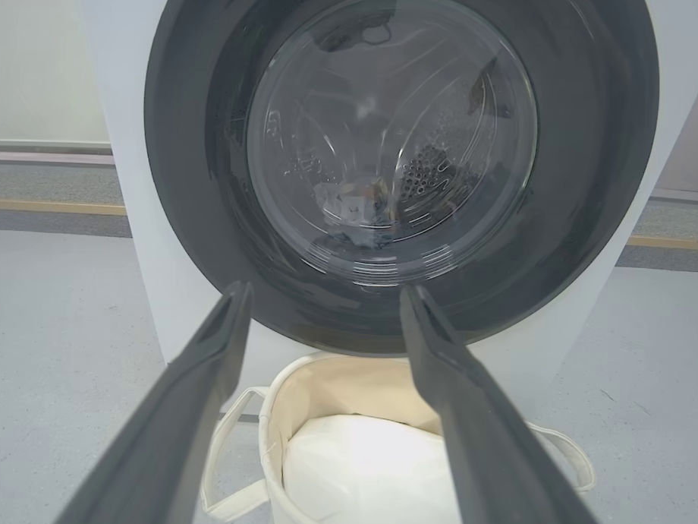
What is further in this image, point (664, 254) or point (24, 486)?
point (664, 254)

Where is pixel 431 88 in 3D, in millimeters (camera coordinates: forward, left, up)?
(353, -80, 166)

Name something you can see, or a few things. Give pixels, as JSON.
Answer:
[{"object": "clothes", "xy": [352, 205]}]

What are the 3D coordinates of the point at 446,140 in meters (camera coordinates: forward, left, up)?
(0.382, -0.102, 0.125)

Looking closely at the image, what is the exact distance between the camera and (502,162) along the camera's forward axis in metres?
0.382

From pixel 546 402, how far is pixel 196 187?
70.3cm

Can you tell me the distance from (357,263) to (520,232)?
0.186m

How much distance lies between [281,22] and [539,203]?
0.299m

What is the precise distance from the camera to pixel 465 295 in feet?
1.437

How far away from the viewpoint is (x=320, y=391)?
53.1cm

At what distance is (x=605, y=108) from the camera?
0.320 meters

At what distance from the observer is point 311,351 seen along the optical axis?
513 millimetres

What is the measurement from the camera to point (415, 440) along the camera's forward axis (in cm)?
51.9

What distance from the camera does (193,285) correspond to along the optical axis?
0.455 meters

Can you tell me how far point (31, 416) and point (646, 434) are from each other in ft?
3.472

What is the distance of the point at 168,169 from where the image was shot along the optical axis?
0.330m

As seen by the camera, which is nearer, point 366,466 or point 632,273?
point 366,466

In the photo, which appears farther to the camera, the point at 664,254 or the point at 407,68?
the point at 664,254
